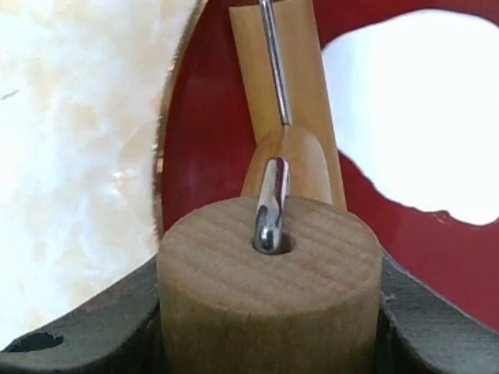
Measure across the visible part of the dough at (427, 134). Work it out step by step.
Actual size ≈ 8.9 cm
Endpoints: (409, 13), (439, 210)
Size in the image = √((439 - 409)² + (210 - 13)²) = 199 px
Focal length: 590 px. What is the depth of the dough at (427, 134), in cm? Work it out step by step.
Depth = focal length · actual size / size in the image = 590 · 8.9 / 199 = 26.4 cm
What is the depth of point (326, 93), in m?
0.21
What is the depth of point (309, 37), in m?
0.21
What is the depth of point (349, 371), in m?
0.09
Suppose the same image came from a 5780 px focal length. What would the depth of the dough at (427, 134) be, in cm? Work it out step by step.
Depth = focal length · actual size / size in the image = 5780 · 8.9 / 199 = 258.5 cm
